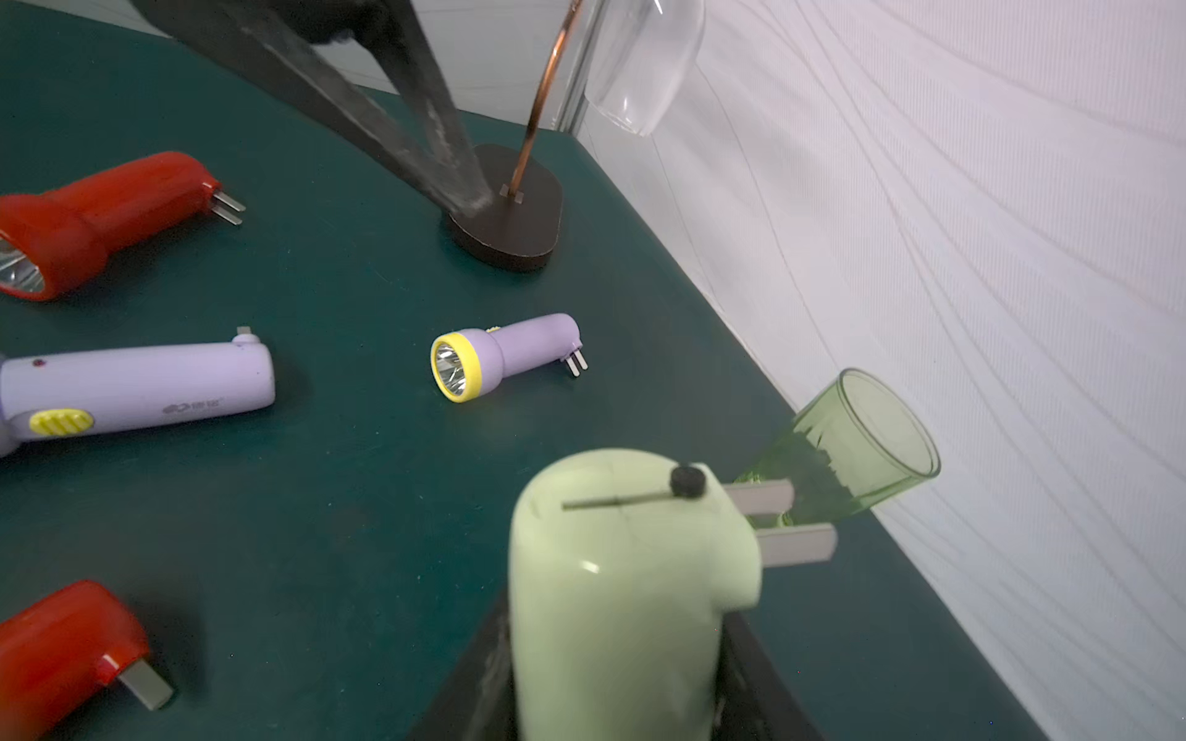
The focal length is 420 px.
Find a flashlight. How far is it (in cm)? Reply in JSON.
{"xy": [475, 356], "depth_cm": 28.4}
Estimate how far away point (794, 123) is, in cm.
47.6
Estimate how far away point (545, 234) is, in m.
0.464
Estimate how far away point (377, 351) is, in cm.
30.7
